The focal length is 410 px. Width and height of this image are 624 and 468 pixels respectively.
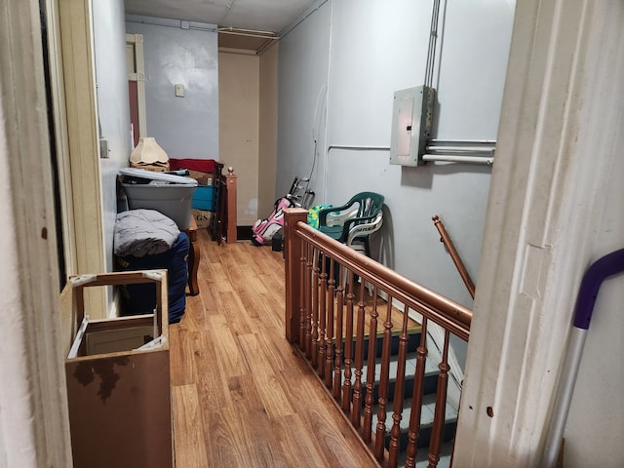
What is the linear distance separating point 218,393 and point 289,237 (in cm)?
97

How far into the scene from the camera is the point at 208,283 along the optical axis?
384cm

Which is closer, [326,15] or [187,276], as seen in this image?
[187,276]

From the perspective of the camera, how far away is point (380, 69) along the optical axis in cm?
339

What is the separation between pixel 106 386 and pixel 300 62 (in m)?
4.93

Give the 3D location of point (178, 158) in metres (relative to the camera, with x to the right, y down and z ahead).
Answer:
(-1.84, -1.04, 5.66)

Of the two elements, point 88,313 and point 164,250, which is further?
point 164,250

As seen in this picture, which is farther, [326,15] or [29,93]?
[326,15]

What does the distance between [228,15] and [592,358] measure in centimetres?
557

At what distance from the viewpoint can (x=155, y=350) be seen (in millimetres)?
1130

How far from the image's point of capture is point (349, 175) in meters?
4.03

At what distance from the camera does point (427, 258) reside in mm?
2949

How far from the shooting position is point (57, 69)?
5.49 ft

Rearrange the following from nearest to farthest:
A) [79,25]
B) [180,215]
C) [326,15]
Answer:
1. [79,25]
2. [180,215]
3. [326,15]

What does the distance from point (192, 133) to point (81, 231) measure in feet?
13.2

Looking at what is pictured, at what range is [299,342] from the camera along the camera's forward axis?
8.68ft

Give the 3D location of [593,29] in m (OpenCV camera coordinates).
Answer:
(0.38, -0.28, 0.55)

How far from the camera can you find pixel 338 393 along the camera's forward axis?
214 cm

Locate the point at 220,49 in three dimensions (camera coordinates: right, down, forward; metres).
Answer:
(-1.55, -3.15, 6.98)

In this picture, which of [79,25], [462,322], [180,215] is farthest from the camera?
[180,215]

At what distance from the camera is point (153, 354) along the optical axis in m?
1.13

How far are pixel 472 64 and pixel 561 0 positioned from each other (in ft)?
6.94

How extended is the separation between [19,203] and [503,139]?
2.26 feet
